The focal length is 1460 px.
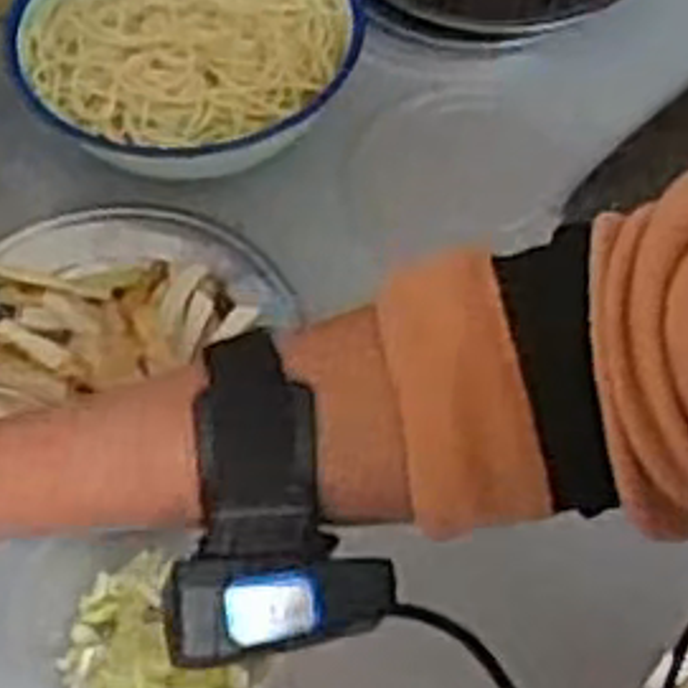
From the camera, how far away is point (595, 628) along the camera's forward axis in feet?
3.093

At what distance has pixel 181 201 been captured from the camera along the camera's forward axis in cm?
75.8

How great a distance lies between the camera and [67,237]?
75.3cm

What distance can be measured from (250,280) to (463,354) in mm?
313

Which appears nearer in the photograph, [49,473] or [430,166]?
[49,473]

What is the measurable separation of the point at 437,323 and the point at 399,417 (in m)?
0.031

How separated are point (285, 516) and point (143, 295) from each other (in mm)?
301

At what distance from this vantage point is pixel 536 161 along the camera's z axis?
81.8cm

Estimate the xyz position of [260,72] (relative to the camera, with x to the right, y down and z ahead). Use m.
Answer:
(-0.042, -0.134, 0.722)

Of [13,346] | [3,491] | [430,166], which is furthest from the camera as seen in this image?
[430,166]

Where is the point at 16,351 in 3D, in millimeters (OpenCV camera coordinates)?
(-157, 4, 688)

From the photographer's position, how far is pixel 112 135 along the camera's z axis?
0.717 metres

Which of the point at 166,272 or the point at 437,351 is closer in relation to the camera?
the point at 437,351

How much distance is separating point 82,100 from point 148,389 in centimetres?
32.1

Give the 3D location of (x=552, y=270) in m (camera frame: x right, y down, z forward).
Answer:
(0.063, -0.022, 0.453)

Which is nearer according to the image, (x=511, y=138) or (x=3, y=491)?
(x=3, y=491)

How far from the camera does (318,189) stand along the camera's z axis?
80.3 centimetres

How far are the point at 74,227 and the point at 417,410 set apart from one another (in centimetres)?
35.2

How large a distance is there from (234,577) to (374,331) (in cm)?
8.6

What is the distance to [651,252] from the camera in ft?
1.377

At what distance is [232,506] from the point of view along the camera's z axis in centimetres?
44.1

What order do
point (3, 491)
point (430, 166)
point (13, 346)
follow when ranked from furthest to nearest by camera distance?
point (430, 166)
point (13, 346)
point (3, 491)

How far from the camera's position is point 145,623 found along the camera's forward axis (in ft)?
2.000
